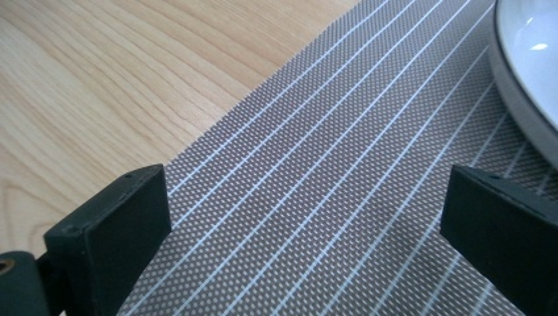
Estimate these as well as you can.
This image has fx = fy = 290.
- i need the depth for the point at (280, 20)
In m, please.
- 0.173 m
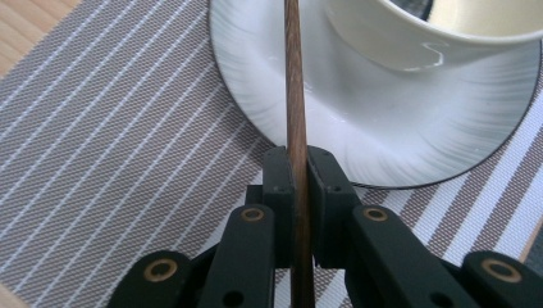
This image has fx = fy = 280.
- i need the depth for the plate at (398, 136)
In m, please.
- 0.160 m
